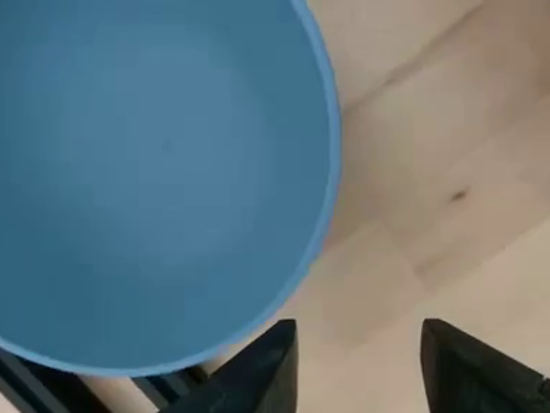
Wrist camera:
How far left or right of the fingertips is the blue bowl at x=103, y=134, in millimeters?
Left: 111mm
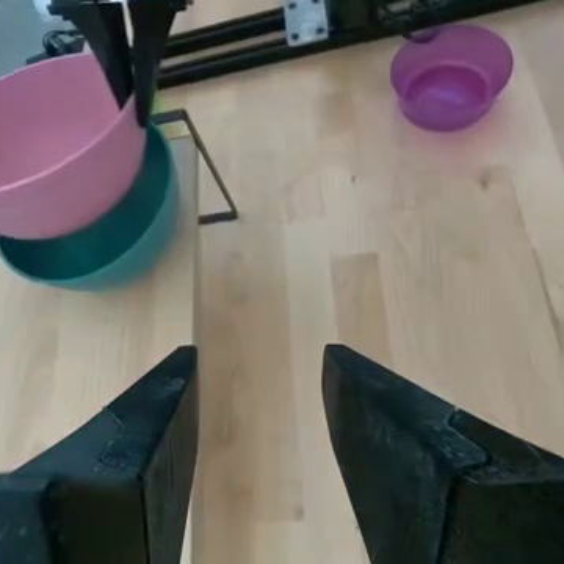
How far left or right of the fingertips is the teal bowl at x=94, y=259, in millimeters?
Left: 104mm
